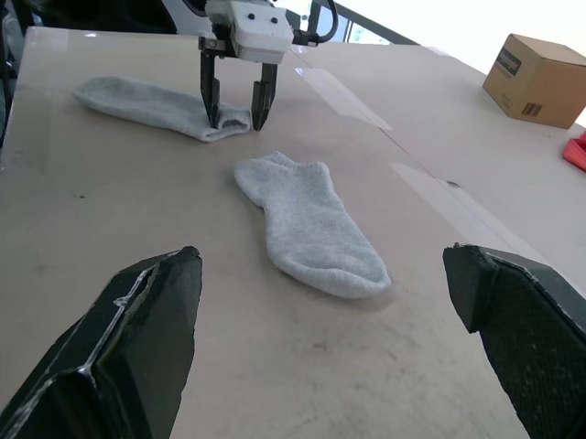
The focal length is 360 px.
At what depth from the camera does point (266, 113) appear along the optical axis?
382 millimetres

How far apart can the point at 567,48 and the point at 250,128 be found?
560mm

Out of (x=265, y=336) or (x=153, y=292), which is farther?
(x=265, y=336)

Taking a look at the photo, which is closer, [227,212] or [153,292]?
[153,292]

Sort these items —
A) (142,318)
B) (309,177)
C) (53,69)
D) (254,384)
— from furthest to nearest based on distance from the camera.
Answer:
(53,69) → (309,177) → (254,384) → (142,318)

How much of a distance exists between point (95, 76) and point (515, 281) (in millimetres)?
498

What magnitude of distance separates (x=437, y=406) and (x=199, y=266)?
0.522 ft

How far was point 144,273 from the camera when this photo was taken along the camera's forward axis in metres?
0.074

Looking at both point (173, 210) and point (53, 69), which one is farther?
point (53, 69)

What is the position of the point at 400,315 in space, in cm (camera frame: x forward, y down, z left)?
(22.9, 6.2, -6.9)

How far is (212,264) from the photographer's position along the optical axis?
236 millimetres

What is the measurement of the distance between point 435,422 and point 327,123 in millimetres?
338

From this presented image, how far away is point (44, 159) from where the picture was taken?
11.70 inches

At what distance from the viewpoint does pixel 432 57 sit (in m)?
0.765

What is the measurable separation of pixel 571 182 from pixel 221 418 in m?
0.460

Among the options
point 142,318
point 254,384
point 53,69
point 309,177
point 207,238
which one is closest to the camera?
point 142,318

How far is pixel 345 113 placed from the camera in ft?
1.528

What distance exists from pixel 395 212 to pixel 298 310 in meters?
0.142

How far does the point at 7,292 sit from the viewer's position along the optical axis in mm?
197

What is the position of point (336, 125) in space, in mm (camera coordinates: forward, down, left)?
(434, -112, -53)

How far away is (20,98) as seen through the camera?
366 millimetres

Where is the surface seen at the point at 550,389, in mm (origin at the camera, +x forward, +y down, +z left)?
(64, 31, -47)

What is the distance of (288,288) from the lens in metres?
0.232
